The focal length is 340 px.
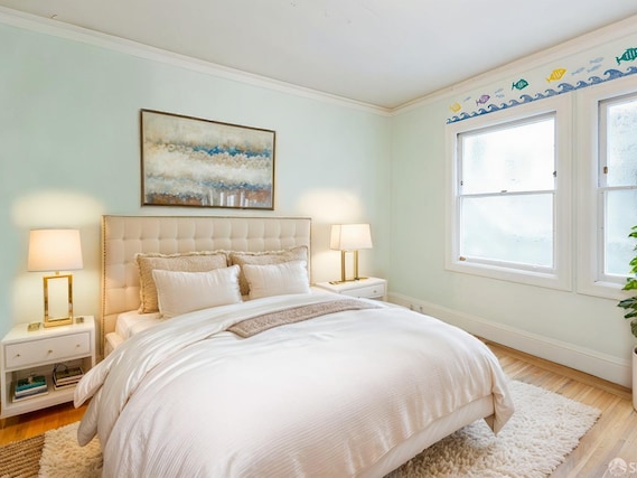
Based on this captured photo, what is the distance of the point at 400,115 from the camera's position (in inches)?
170

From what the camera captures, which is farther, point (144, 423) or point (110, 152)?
point (110, 152)

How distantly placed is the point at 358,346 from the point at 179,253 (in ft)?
6.28

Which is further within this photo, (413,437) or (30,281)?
(30,281)

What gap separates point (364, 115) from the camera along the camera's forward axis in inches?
166

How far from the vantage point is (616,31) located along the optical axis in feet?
8.07

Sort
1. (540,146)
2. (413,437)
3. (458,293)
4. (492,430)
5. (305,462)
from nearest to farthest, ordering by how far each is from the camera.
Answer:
(305,462) → (413,437) → (492,430) → (540,146) → (458,293)

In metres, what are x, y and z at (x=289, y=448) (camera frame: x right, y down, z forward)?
(-0.10, 0.70, 1.14)

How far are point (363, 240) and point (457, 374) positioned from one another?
2.18 meters

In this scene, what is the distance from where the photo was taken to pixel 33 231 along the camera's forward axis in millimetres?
2301

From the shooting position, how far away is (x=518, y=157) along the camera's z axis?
3.25m

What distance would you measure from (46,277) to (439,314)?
3665 mm

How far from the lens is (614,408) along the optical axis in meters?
2.25

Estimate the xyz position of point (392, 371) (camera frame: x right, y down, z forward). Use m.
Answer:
(0.34, 0.60, 1.53)

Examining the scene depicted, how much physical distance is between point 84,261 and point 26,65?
1440 mm

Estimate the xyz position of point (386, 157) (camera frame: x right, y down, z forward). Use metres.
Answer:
(0.90, -1.07, 4.46)

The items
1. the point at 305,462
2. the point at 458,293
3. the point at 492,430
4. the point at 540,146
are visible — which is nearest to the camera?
the point at 305,462

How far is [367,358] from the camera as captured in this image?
1585mm

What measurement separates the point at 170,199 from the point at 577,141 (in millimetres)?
3422

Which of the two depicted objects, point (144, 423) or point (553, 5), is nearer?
point (144, 423)

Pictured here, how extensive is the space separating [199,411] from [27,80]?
2.69 metres

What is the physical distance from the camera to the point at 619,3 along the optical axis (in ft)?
7.29

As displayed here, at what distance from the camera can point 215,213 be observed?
3.22 m
